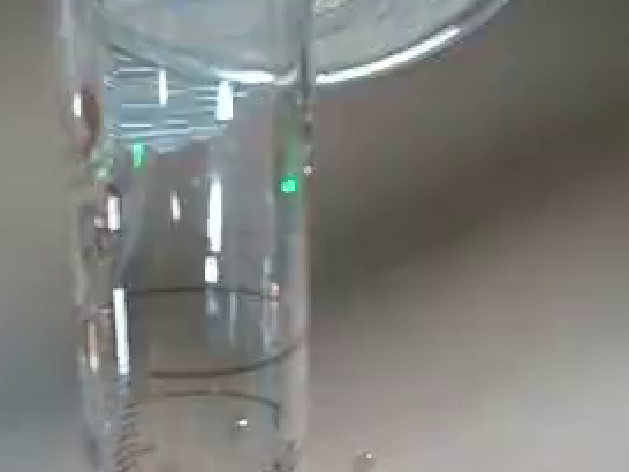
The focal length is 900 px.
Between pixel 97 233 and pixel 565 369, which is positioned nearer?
pixel 97 233

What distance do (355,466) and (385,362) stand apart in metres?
0.058

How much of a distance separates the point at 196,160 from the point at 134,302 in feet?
0.068

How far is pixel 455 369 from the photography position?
0.431 metres

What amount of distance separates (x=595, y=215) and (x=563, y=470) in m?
0.134

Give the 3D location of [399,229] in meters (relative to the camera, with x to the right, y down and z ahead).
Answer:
(0.038, -0.003, 0.407)

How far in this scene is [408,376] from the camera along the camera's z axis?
43.0 cm

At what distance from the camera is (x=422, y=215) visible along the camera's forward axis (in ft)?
1.330

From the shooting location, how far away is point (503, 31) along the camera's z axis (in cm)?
38.3

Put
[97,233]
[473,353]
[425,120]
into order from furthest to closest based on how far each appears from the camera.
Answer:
[473,353]
[425,120]
[97,233]

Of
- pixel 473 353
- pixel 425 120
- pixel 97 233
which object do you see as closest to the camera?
pixel 97 233

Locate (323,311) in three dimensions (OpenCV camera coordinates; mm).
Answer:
(4, 36, 417)

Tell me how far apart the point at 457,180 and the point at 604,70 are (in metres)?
0.077

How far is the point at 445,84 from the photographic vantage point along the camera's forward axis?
15.27 inches

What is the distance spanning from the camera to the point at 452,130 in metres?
0.394

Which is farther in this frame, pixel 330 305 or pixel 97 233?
pixel 330 305

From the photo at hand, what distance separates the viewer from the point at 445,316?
0.422 m

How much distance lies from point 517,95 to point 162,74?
0.986 feet

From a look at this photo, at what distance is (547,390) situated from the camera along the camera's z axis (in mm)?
437

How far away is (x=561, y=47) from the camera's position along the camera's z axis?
1.266 ft

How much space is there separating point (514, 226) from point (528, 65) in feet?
0.236

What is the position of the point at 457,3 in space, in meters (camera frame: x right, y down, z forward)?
(0.040, -0.065, 0.256)
